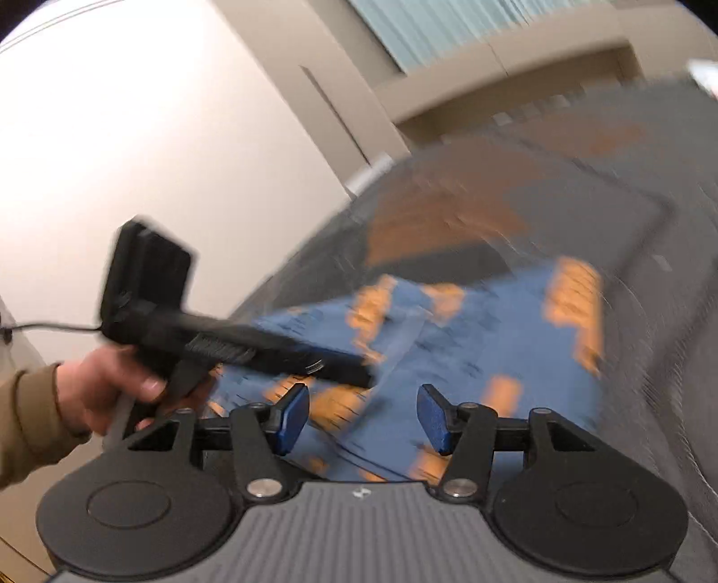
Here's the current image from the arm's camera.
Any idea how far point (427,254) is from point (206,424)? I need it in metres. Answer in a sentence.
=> As the crow flies, point (427,254) to point (206,424) is 0.331 meters.
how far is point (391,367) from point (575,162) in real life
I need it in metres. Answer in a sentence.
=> Point (391,367) lies at a distance from point (575,162) of about 0.411 meters.
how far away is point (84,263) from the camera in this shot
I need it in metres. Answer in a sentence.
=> From the lens, point (84,263) is about 1.161 meters away.
